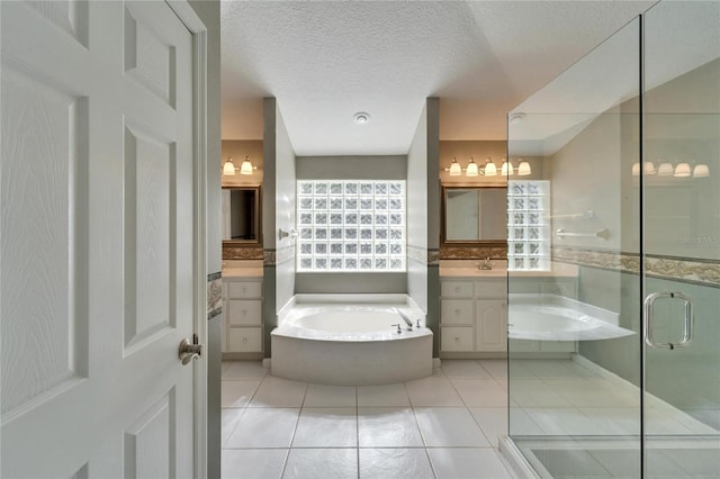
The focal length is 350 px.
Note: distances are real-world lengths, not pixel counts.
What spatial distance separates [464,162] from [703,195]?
3.07 m

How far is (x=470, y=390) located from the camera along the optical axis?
290cm

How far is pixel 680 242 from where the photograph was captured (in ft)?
4.98

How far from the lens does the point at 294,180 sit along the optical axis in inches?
180

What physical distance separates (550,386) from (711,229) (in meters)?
1.06

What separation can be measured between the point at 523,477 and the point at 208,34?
251 centimetres

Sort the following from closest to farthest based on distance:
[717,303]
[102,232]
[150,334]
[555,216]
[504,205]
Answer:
[102,232] → [150,334] → [717,303] → [555,216] → [504,205]

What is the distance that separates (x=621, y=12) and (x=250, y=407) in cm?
367

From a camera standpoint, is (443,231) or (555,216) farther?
(443,231)

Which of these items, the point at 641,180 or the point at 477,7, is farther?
the point at 477,7

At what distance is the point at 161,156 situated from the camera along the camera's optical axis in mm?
1066

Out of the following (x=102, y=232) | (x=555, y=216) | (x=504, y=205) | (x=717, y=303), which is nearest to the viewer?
(x=102, y=232)

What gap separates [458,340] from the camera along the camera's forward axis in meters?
3.60

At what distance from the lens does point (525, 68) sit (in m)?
2.86

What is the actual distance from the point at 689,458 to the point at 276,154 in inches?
137

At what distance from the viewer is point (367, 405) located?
8.60ft

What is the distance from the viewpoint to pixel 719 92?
1.48m

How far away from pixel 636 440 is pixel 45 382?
203cm

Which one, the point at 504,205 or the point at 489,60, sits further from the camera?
the point at 504,205

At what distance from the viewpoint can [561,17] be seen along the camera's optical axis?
227 cm

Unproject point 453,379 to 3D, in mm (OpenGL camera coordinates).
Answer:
(841, -1254, -3131)

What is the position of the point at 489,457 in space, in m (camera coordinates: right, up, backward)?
(0.75, -1.25, -2.02)

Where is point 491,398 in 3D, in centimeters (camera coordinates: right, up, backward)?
(104, -126, -276)
